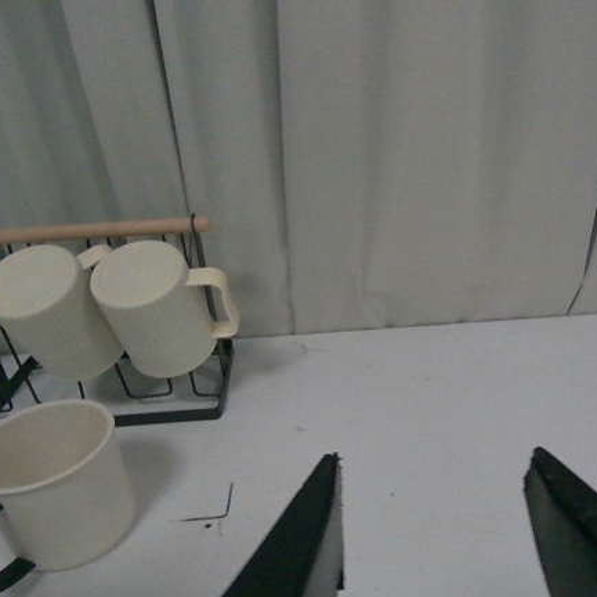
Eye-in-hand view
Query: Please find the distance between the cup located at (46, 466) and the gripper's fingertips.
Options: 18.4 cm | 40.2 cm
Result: 40.2 cm
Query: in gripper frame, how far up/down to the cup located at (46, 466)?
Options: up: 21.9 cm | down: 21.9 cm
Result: down: 21.9 cm
